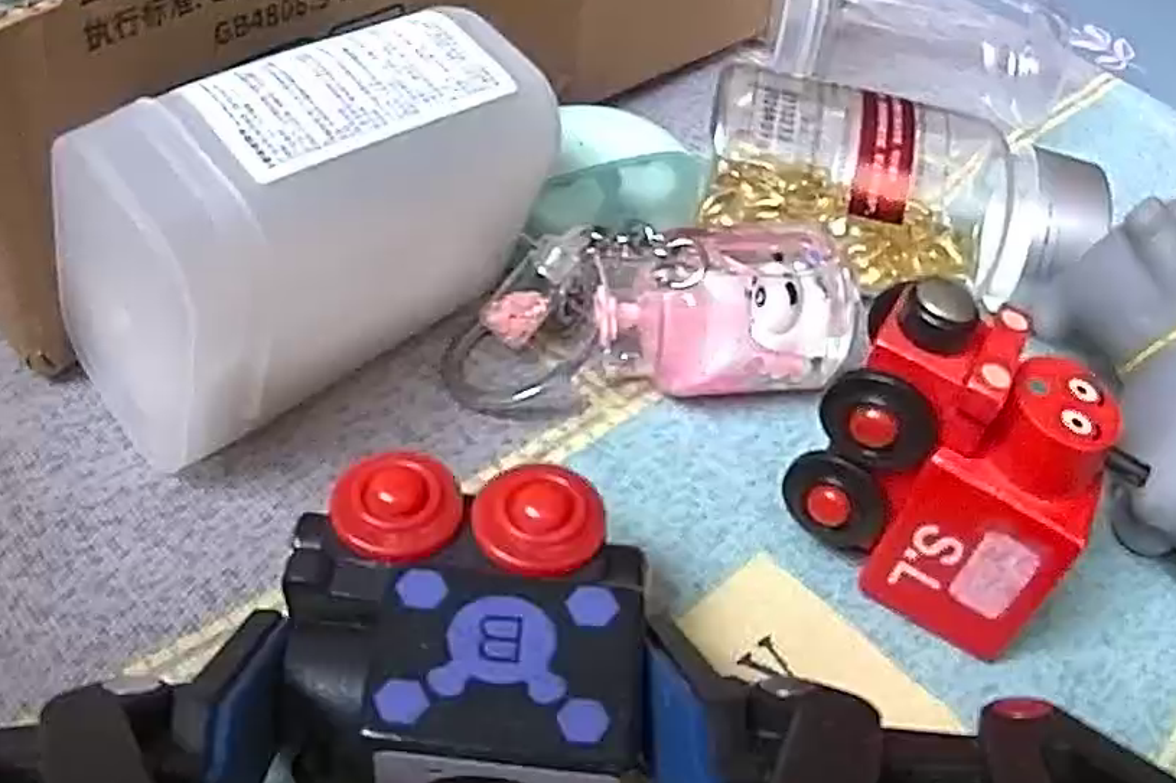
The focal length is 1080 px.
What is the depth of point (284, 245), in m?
0.162
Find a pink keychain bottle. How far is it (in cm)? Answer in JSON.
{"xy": [709, 309], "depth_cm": 19.4}
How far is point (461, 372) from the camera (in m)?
0.216
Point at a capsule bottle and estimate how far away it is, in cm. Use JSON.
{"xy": [879, 178], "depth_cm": 20.9}
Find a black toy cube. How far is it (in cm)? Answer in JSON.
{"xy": [476, 669], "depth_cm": 13.4}
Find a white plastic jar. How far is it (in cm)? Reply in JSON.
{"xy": [306, 222], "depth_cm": 16.3}
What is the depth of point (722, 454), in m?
0.201
